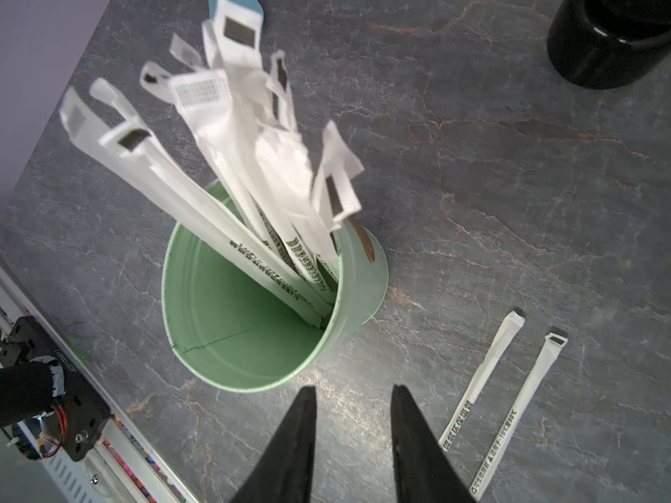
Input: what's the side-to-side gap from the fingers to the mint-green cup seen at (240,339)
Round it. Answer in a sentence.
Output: To line the gripper up with the mint-green cup seen at (240,339), it needs to move 0.07 m left.
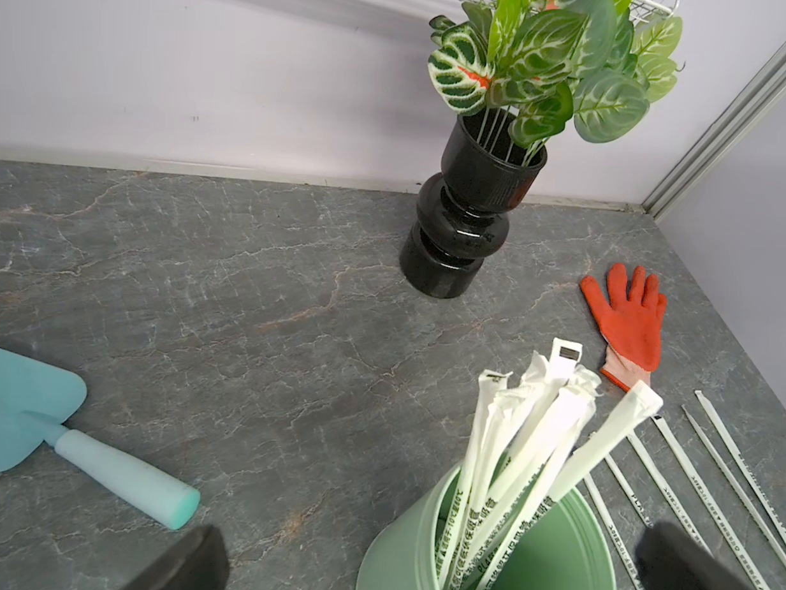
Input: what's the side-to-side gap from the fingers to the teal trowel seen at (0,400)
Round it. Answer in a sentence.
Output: To line the gripper up with the teal trowel seen at (0,400), it needs to move 0.30 m left.
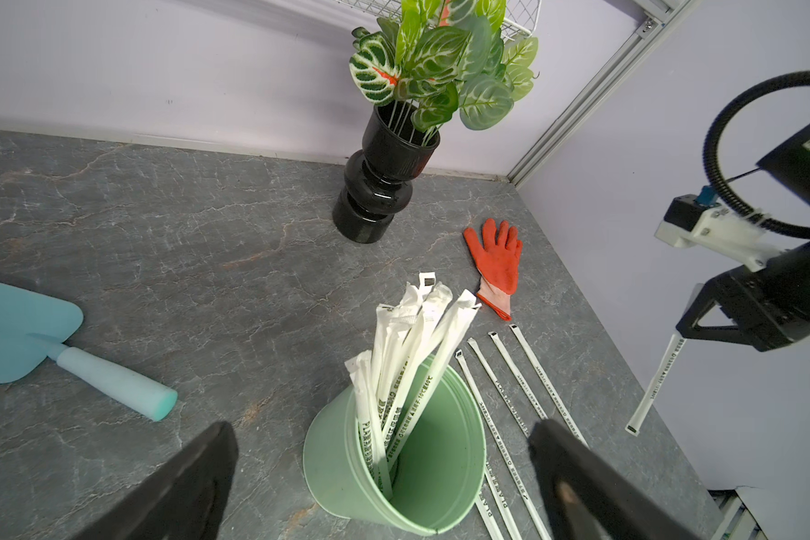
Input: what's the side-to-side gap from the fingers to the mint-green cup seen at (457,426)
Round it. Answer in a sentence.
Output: To line the gripper up with the mint-green cup seen at (457,426), it needs to move 0.06 m right.
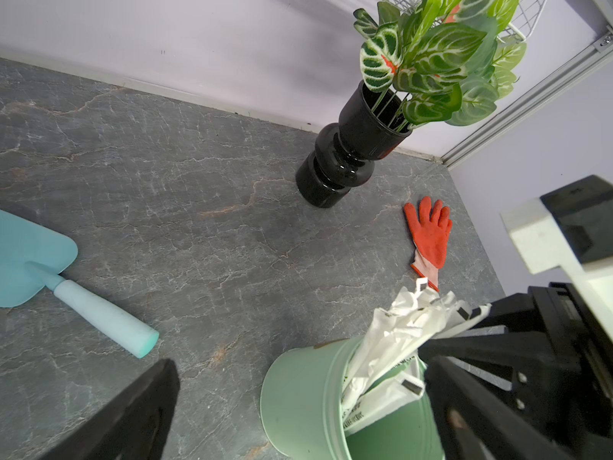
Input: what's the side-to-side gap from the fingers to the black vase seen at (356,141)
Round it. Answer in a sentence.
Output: To line the gripper up with the black vase seen at (356,141), it needs to move 0.08 m right.
